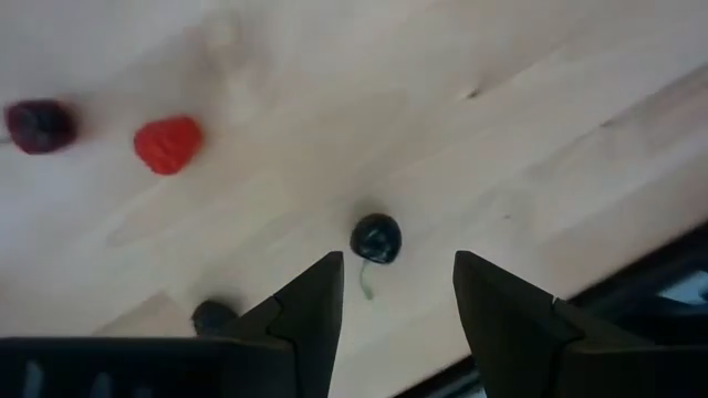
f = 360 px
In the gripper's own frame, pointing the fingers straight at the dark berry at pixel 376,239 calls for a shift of 1 millimeter left and 24 millimeters down.
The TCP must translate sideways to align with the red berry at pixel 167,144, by 97 millimeters left.
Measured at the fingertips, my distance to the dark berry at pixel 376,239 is 74 millimeters.
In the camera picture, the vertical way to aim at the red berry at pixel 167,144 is up.
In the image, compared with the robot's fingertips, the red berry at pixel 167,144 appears higher.
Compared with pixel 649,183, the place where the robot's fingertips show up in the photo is lower.
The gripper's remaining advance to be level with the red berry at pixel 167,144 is 65 millimeters.
